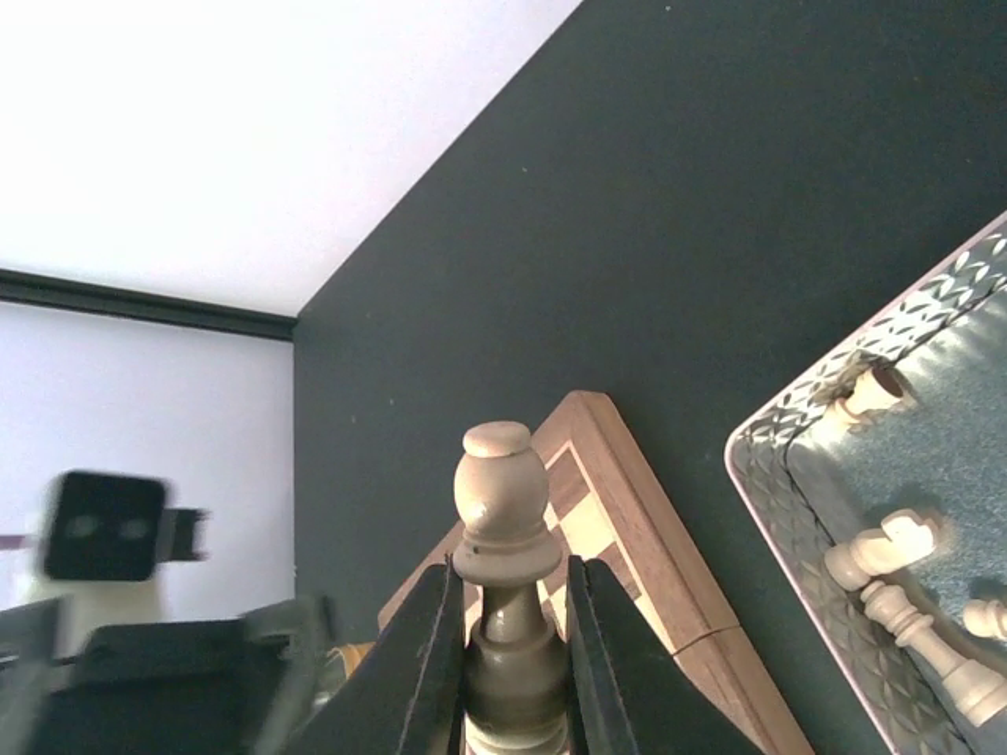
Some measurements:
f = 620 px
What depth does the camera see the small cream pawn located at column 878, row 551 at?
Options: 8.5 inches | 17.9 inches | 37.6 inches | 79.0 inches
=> 8.5 inches
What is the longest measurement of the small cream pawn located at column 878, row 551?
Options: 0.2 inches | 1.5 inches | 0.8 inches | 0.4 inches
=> 1.5 inches
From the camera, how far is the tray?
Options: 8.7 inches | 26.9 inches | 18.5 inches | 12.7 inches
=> 8.7 inches
